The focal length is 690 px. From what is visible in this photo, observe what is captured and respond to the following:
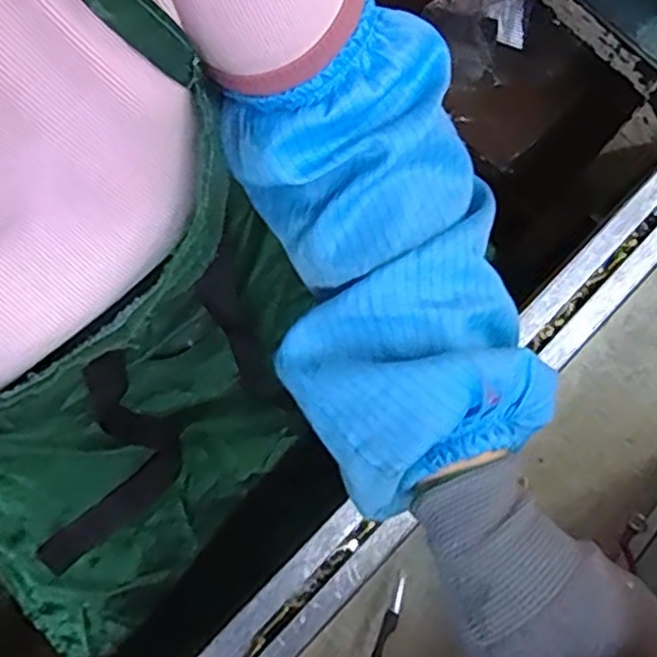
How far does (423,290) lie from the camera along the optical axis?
11.59 inches

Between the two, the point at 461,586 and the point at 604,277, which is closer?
the point at 461,586

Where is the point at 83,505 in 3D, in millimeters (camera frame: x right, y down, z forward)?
(-173, 121, 548)

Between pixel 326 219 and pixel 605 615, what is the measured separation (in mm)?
190

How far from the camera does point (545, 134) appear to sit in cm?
78.4

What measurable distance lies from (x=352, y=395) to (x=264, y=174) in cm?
10.4

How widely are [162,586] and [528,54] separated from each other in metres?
0.684

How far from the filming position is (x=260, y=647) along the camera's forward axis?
448 millimetres

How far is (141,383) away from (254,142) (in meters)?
0.233

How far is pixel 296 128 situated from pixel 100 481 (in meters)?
0.353

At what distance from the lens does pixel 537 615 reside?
0.270 m

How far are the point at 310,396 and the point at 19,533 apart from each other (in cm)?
34.2

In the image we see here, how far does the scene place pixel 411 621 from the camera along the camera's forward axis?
425 mm

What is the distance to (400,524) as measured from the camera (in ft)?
1.421

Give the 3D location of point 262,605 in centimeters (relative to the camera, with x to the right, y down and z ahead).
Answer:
(-3.5, 15.7, 44.1)

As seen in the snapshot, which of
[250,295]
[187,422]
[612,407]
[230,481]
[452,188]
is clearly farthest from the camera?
[230,481]

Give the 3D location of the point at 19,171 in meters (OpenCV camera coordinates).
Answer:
(-0.097, -0.051, 0.226)

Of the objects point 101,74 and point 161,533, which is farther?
point 161,533

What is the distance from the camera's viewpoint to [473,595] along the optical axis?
0.929ft

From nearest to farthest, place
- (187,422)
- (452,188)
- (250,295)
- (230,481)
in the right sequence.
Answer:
(452,188)
(250,295)
(187,422)
(230,481)

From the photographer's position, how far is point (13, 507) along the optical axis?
0.547 metres

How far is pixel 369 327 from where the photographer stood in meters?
0.301

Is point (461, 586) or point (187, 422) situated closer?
point (461, 586)
